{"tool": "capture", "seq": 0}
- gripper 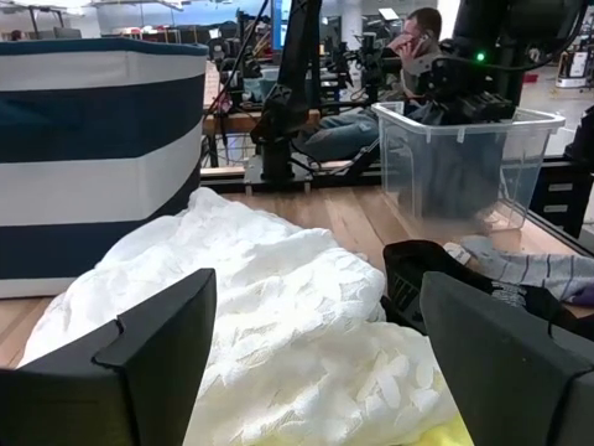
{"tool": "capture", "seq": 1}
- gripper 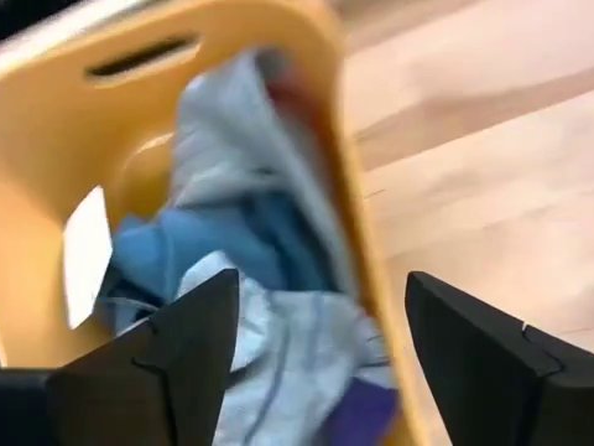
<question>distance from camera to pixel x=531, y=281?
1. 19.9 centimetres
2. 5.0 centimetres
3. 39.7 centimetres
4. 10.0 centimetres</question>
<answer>1</answer>
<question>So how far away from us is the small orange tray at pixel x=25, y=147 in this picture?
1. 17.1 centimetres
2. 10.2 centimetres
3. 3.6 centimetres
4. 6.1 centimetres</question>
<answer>1</answer>
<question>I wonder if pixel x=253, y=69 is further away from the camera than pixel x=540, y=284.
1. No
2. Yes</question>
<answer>1</answer>
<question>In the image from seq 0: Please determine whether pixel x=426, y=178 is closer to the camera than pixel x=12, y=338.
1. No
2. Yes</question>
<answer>1</answer>
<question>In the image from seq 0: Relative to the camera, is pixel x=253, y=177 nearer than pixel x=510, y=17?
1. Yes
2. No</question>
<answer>2</answer>
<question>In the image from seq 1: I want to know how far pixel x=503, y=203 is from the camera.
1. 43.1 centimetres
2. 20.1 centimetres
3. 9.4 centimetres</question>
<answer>2</answer>
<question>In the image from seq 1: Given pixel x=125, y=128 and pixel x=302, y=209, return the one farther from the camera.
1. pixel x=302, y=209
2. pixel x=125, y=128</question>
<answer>2</answer>
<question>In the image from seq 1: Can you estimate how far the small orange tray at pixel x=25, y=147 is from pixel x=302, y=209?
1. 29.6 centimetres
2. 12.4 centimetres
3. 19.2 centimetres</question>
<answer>2</answer>
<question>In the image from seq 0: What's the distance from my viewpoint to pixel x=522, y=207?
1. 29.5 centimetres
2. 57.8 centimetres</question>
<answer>2</answer>
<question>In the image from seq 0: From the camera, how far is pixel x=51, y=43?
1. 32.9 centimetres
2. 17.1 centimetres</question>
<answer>1</answer>
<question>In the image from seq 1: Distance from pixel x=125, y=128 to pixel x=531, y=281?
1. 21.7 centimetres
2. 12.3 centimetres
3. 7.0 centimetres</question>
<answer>1</answer>
